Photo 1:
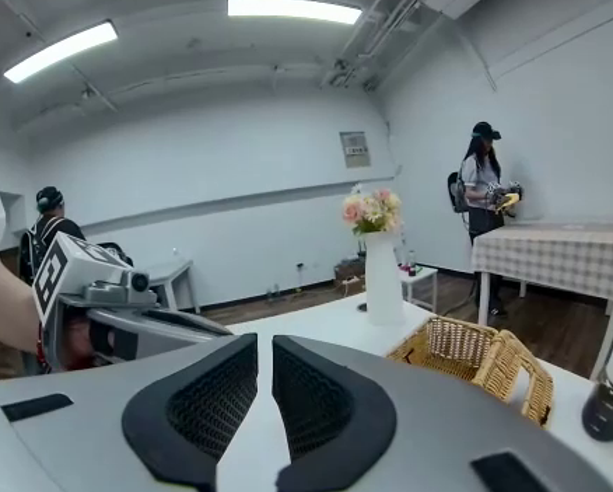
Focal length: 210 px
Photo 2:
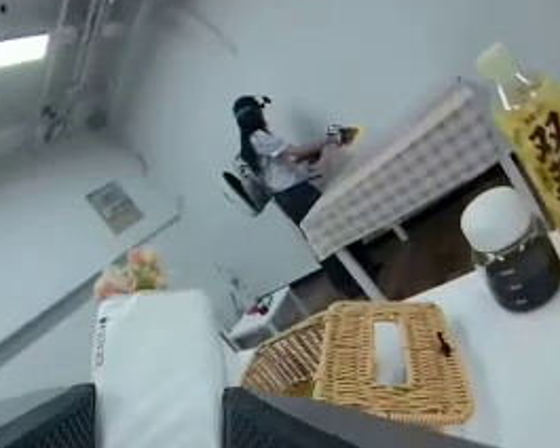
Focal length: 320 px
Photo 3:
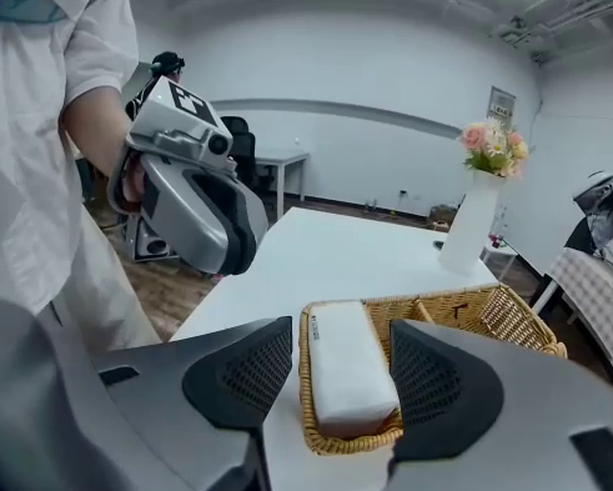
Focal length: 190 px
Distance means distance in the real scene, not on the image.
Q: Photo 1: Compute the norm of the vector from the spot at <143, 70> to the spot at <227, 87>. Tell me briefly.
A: It's about 1.09 m.
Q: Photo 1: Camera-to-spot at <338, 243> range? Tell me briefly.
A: Roughly 2.98 m.
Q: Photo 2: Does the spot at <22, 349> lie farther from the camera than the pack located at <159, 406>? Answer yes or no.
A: Yes
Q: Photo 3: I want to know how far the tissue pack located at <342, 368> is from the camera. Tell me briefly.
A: Close to 0.12 m.
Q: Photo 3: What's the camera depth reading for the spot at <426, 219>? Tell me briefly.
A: Estimated at 2.41 m.
